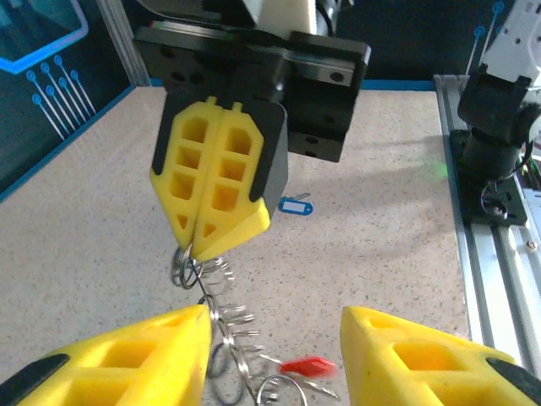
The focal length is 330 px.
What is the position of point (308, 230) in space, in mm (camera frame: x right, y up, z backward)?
(49, -36, -432)

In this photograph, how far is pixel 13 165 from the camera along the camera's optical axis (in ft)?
2.004

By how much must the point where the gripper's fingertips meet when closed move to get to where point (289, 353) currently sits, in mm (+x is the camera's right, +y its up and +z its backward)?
(18, -114, -230)

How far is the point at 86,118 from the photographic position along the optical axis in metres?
0.755

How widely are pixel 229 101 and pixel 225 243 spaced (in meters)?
0.058

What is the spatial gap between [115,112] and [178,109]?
71.3 cm

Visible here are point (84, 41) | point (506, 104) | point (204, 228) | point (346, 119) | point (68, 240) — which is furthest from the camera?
point (84, 41)

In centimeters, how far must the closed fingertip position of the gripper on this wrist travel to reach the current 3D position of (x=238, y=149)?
7.6

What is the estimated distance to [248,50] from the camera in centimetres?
13.5

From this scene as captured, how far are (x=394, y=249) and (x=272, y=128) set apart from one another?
0.316 m

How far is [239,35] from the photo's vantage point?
14.3cm

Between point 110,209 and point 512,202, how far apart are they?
565mm

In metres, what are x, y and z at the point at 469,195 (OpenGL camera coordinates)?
(0.262, 0.009, -0.429)

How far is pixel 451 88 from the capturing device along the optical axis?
644 millimetres

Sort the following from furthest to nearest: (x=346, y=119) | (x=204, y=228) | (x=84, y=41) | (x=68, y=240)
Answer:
(x=84, y=41) > (x=68, y=240) > (x=346, y=119) > (x=204, y=228)

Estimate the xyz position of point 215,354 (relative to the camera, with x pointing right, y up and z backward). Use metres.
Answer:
(-0.056, -0.153, -0.330)

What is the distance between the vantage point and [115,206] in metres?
0.512

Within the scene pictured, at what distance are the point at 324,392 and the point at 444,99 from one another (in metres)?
0.564

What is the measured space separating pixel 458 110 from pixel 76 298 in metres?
0.527

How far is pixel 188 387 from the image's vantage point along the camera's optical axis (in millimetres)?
72

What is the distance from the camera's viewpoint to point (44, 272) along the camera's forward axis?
43.4 cm

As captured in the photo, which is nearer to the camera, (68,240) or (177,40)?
(177,40)

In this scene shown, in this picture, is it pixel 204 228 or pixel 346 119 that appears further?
pixel 346 119

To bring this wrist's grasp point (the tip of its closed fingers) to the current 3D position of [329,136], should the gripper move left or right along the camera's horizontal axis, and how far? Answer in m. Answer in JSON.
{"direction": "right", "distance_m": 0.029}

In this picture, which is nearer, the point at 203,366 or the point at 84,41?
the point at 203,366

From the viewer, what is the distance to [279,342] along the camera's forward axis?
1.086 feet

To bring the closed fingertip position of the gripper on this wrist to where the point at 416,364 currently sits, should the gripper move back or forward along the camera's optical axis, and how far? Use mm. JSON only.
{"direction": "back", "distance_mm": 22}
